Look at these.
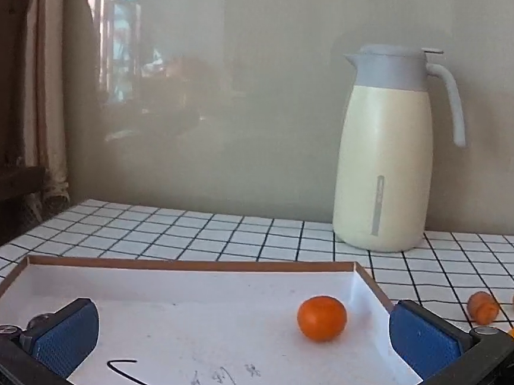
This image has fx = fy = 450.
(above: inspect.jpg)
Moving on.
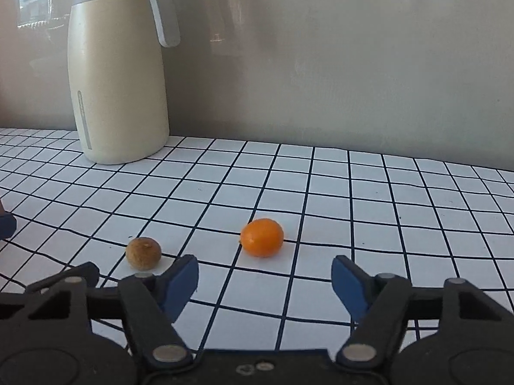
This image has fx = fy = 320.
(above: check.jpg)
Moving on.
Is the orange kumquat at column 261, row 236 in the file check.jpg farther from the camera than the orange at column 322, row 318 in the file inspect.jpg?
No
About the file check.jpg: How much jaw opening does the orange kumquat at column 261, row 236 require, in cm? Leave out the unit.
3.5
